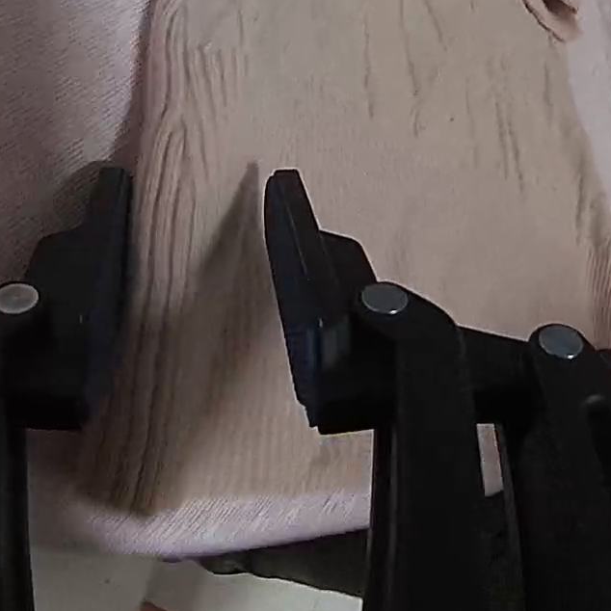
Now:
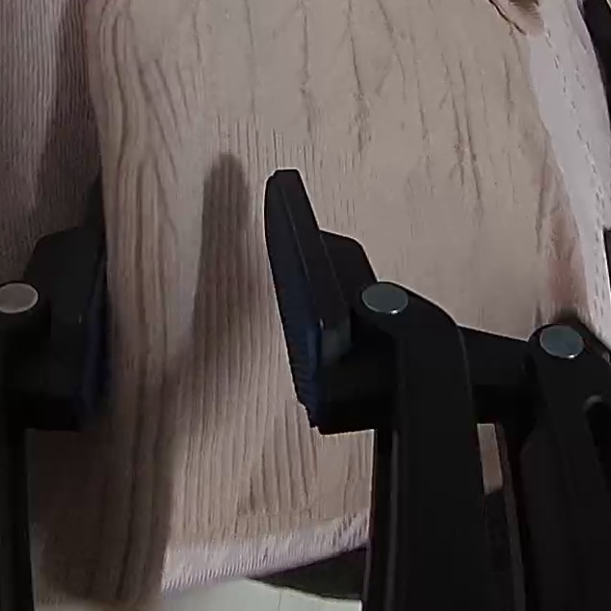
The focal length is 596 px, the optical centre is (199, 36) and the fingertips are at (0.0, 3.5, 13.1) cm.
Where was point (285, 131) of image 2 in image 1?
[337, 128]
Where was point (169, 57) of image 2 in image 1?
[225, 58]
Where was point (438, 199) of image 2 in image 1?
[484, 194]
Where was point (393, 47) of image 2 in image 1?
[441, 50]
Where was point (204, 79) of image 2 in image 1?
[258, 79]
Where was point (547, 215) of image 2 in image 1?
[587, 214]
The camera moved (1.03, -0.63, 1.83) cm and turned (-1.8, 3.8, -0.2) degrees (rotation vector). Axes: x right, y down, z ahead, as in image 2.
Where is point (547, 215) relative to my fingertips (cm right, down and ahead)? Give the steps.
In image 1: (587, 214)
Lens distortion: too large to triangulate
Estimated depth ≈ 28.1 cm
Right of the camera ≈ 19.5 cm
Down from the camera ≈ 10.0 cm
From the fingertips = (right, down, depth) - fingertips = (19.5, 10.0, 28.1) - (0.0, 3.5, 13.1) = (19.5, 6.5, 15.0) cm
Between the fingers? no
